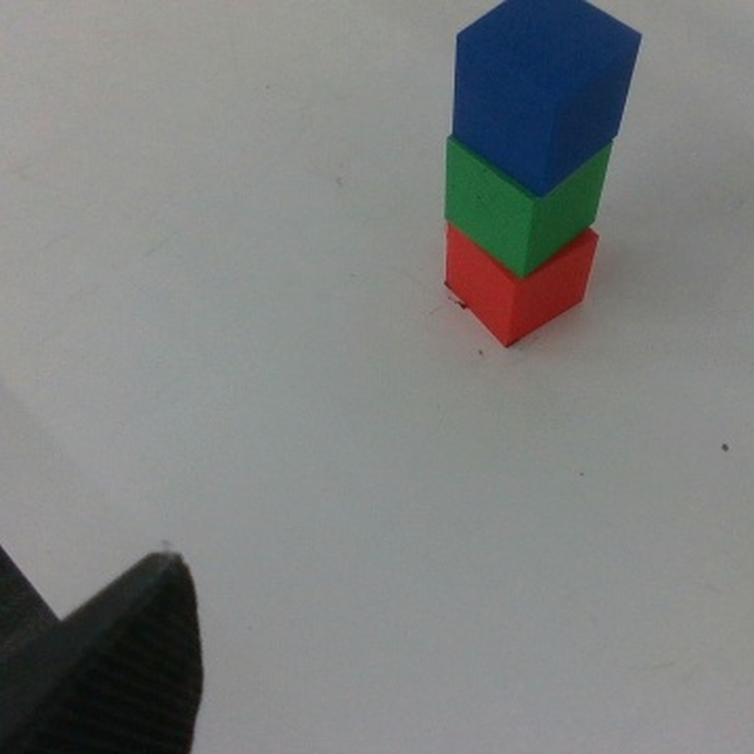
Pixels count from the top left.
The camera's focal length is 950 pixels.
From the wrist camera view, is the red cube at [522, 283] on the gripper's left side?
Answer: No.
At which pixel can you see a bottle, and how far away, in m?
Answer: I can't find the bottle in this picture.
